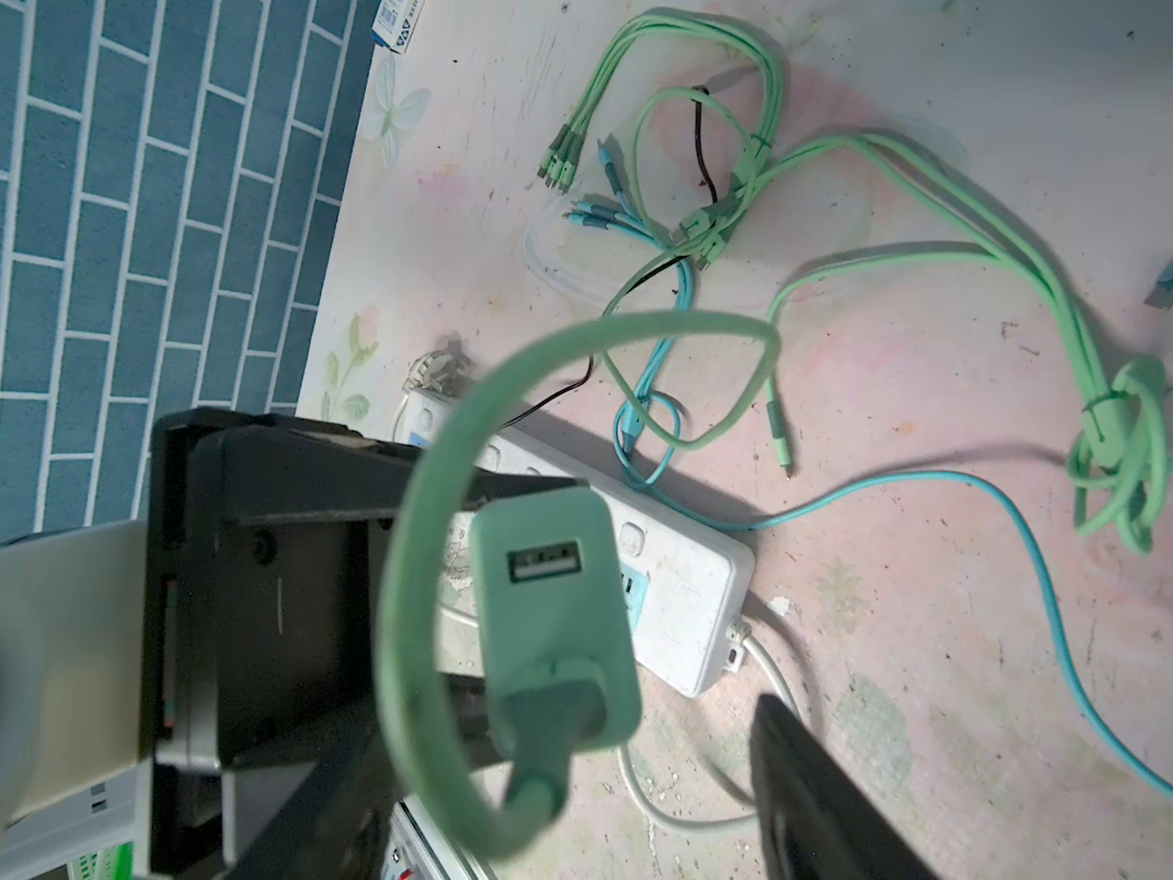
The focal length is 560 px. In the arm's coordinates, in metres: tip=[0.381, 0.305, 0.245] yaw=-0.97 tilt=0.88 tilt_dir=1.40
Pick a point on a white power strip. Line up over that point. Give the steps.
White power strip: pixel (684, 564)
Going straight down, the gripper lands at: (558, 726)
Error right in the picture ~ -0.083 m (as if seen from straight overhead; perspective puts the point's pixel right of the landing spot)
Error up in the picture ~ -0.008 m (as if seen from straight overhead; perspective puts the point's pixel above the landing spot)
Picture right, in the arm's axes = (cos(yaw), sin(yaw)) = (cos(-0.97), sin(-0.97)) = (0.565, -0.825)
Picture up, in the arm's axes = (-sin(yaw), cos(yaw)) = (0.825, 0.565)
Move = error right * picture right + error up * picture up = -0.083 * (0.565, -0.825) + (-0.008) * (0.825, 0.565) = (-0.053, 0.064) m
New position = tip + move = (0.381, 0.305) + (-0.053, 0.064) = (0.328, 0.369) m
Length of the move = sqrt((-0.053)**2 + 0.064**2) = 0.083 m
Lined up before the move (within 0.02 m)? 0.083 >= 0.02, so no
